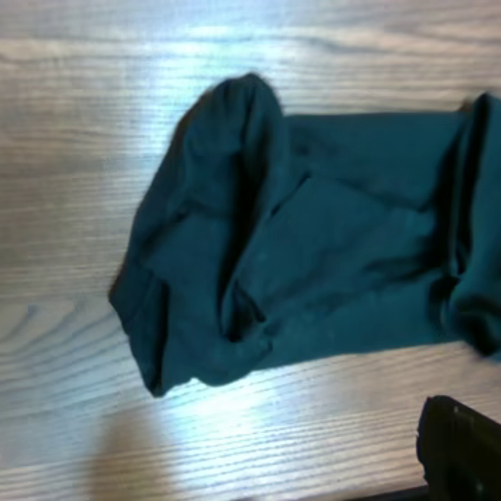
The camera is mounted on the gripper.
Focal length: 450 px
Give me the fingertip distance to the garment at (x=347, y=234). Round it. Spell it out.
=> twenty-four centimetres
